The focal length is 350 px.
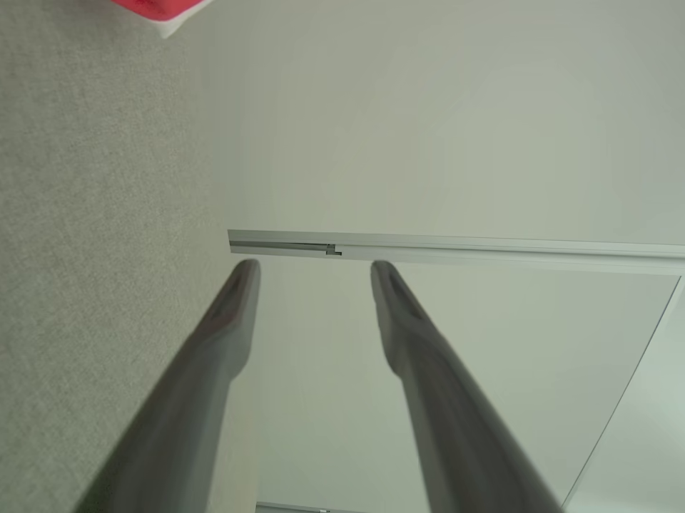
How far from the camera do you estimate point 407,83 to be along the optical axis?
605mm

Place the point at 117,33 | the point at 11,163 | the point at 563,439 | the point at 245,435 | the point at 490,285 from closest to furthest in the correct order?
the point at 11,163, the point at 117,33, the point at 245,435, the point at 490,285, the point at 563,439

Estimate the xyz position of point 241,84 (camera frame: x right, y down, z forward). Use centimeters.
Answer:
(-18.1, -30.9, 60.7)

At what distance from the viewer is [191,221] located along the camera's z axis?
0.30 m

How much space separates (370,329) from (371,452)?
0.49 metres

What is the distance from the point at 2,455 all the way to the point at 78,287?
0.255 ft

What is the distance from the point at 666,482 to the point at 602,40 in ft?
4.25

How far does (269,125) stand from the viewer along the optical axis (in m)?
0.64

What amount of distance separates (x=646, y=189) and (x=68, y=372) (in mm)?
919

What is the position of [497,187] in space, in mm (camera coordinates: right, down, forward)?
(302, -134, 692)

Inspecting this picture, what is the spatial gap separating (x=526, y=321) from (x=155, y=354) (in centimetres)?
82.9

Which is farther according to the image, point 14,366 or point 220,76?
point 220,76

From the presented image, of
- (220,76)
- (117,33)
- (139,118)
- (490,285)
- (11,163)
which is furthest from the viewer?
(490,285)

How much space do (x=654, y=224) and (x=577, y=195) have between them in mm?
187

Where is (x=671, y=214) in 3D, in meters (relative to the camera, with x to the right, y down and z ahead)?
(0.666, -0.086, 0.711)

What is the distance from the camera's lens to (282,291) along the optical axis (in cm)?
82.9

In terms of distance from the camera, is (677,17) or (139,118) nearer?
(139,118)

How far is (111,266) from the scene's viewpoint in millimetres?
195

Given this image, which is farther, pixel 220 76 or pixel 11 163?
pixel 220 76

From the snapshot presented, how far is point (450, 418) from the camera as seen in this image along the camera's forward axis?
66mm

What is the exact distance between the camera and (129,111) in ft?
0.67

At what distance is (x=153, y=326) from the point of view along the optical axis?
0.795 feet

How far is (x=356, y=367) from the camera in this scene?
0.94m
